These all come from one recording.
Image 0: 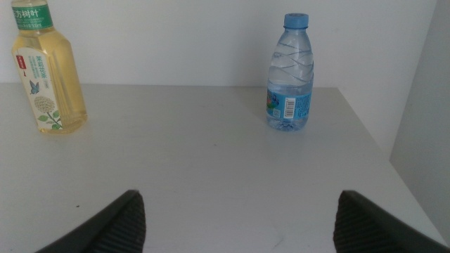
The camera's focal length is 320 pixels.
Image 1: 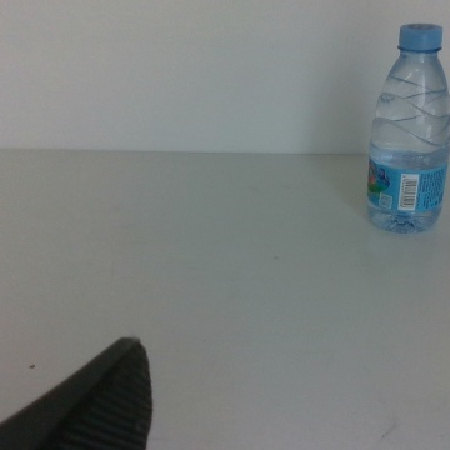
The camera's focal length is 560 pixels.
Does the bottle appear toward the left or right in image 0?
Left.

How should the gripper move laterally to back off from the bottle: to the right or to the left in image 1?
Left.

